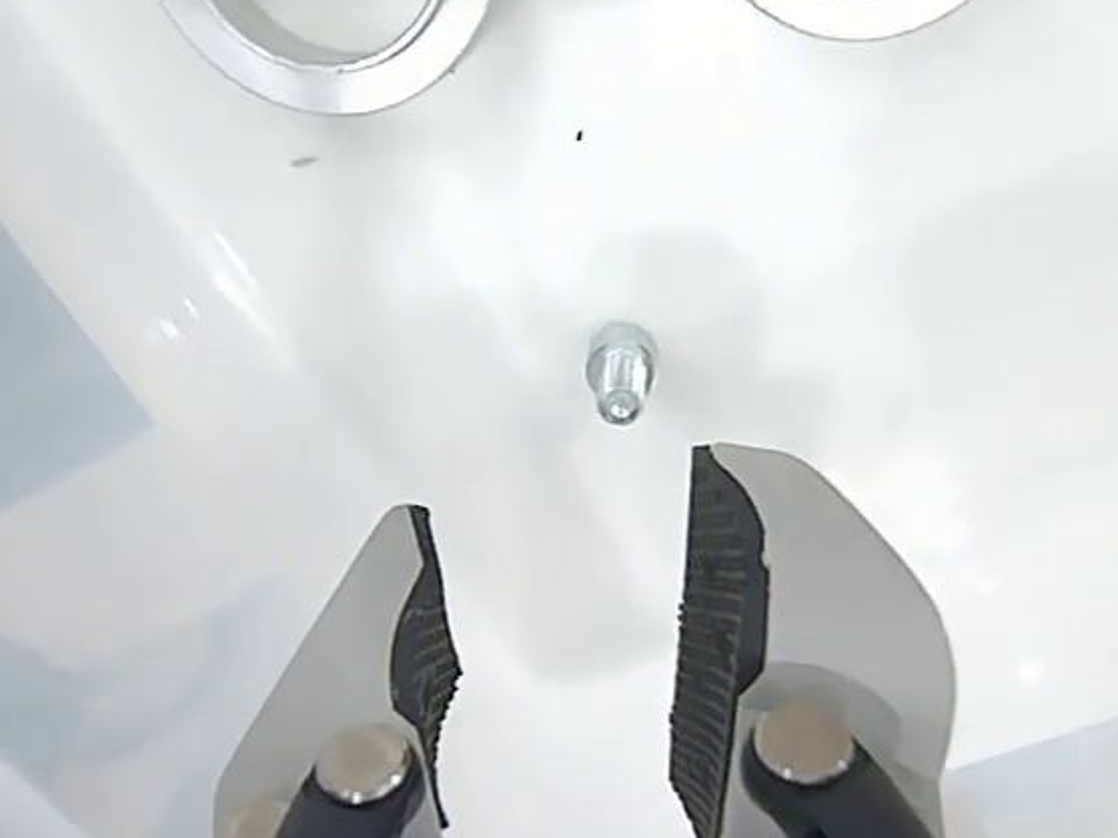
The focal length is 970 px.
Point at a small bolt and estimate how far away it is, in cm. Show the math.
Position in the image: (620, 375)
Edge pixels: (621, 321), (621, 426)
Apparent span = 426 - 321 = 105 px
True span ≈ 1.8 cm
Distance from the camera = focal length · true span / apparent span = 970 · 1.8 / 105 = 16.6 cm
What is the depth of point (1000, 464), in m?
0.18
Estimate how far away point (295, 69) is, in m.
0.13
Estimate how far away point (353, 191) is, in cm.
15.5
